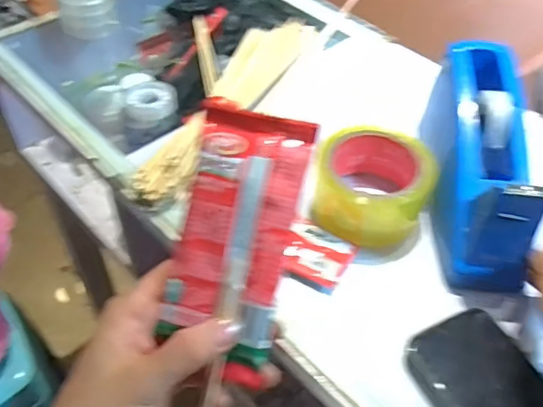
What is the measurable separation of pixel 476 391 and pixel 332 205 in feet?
0.60

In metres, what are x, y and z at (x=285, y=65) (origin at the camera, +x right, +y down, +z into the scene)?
(0.017, -0.163, 0.647)

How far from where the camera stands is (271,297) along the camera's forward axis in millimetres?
280

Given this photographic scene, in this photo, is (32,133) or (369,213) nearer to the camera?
(369,213)

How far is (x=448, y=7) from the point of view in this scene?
33.68 inches

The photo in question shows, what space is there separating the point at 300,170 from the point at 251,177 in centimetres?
2.6

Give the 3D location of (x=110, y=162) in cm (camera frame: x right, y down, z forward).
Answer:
(-16.0, -4.1, 54.5)

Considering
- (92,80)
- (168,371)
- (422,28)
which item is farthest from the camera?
(422,28)

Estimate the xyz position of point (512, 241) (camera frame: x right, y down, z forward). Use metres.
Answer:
(0.183, 0.029, 0.417)

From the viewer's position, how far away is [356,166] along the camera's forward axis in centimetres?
52.1

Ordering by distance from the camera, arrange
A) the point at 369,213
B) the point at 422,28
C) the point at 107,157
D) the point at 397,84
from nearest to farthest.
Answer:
the point at 369,213 → the point at 107,157 → the point at 397,84 → the point at 422,28

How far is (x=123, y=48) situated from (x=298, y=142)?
1.956 feet

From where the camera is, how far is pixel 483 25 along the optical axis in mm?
872

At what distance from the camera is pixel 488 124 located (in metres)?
0.46

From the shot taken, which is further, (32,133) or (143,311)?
(32,133)

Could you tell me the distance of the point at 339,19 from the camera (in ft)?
2.38

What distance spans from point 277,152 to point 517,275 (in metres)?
0.25

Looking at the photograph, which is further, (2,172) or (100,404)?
(2,172)

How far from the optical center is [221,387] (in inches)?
11.14

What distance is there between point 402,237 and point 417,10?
53.2 centimetres

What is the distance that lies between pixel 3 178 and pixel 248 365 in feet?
5.05

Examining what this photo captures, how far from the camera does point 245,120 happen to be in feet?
0.94

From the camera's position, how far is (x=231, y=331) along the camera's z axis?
27.7cm
